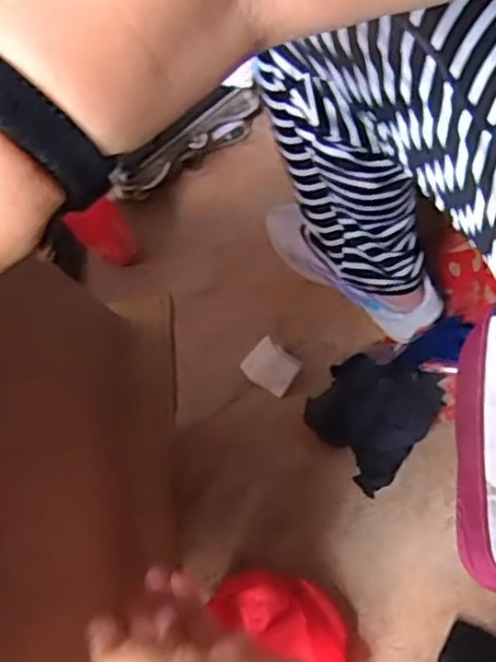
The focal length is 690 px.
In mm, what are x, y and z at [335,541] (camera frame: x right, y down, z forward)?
(101, 243, 765)

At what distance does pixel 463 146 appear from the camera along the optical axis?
44.6 centimetres

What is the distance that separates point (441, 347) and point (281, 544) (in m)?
0.305

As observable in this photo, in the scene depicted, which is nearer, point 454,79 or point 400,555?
point 454,79

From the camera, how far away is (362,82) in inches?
18.88

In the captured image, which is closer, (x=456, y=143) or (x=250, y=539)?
(x=456, y=143)

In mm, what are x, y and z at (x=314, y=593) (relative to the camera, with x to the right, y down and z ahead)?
(74, 291, 736)

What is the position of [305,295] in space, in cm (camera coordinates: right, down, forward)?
(7.9, -4.2, 91.5)

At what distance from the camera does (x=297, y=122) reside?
611mm

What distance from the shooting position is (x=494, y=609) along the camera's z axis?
712 millimetres

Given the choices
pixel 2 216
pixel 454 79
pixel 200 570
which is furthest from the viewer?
pixel 200 570

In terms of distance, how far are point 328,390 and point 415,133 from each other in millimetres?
414

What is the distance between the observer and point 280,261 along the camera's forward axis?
0.956m

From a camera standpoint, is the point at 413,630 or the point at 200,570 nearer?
the point at 413,630

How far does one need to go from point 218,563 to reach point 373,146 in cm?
49.4

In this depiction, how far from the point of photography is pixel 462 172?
0.454 m

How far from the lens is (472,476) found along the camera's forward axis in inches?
20.71

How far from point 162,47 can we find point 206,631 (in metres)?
0.295

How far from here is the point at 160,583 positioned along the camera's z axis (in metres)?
0.415

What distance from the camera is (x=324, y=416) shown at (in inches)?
31.10

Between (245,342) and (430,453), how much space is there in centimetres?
27.2

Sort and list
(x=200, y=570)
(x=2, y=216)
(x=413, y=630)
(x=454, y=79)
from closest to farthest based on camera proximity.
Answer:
1. (x=2, y=216)
2. (x=454, y=79)
3. (x=413, y=630)
4. (x=200, y=570)

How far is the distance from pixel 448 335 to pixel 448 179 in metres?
0.381
